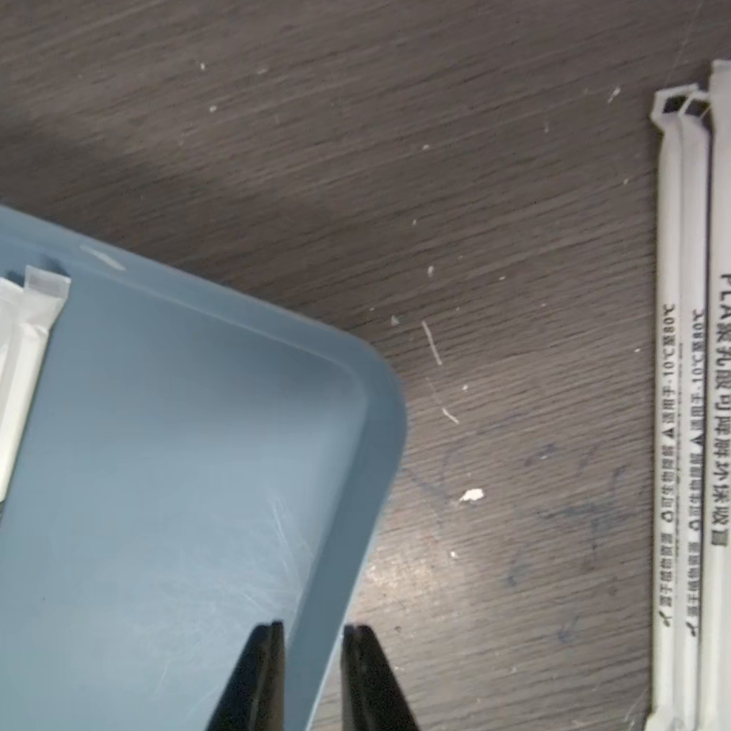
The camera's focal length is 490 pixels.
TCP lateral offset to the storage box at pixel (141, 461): left by 7.1cm
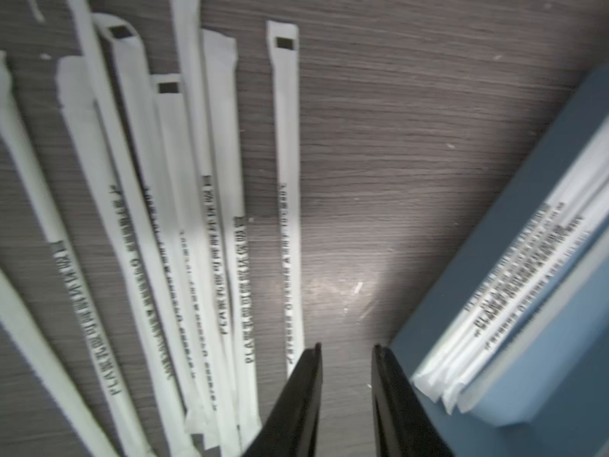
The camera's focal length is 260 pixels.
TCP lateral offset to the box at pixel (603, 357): right by 22.2cm
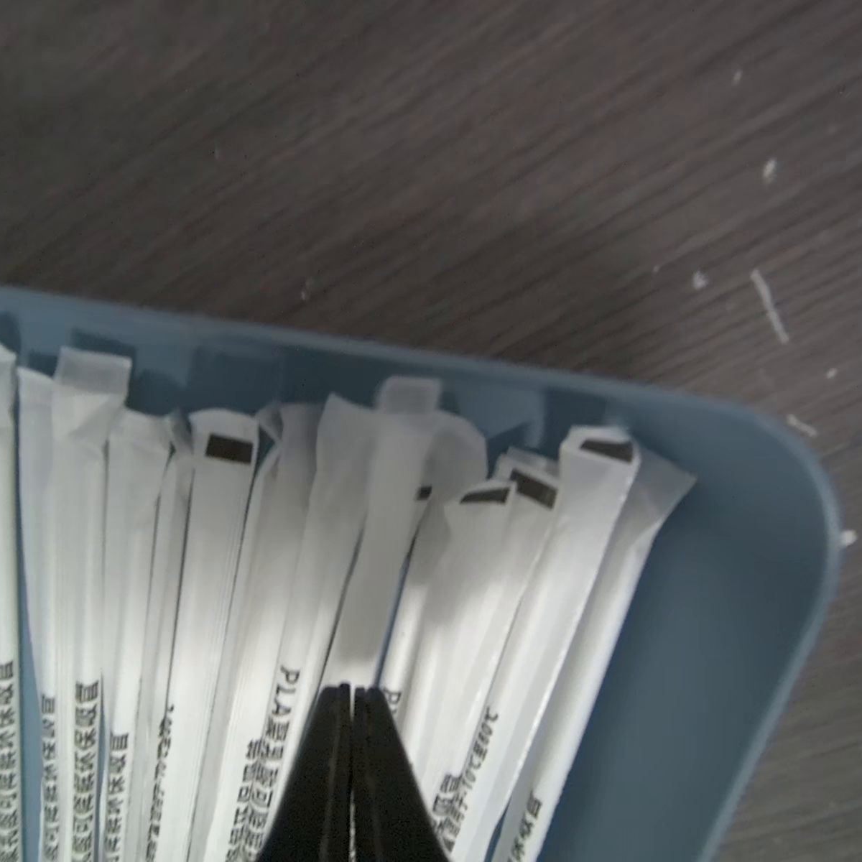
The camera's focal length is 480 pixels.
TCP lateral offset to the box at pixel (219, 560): left by 3.3cm
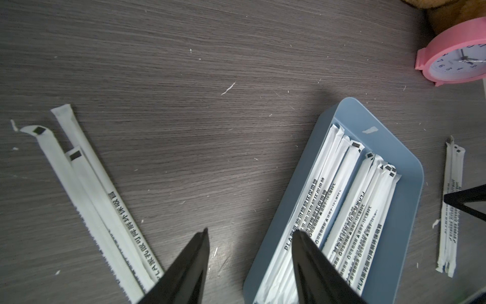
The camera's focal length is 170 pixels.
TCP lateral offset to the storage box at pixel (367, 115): right by 15.7cm
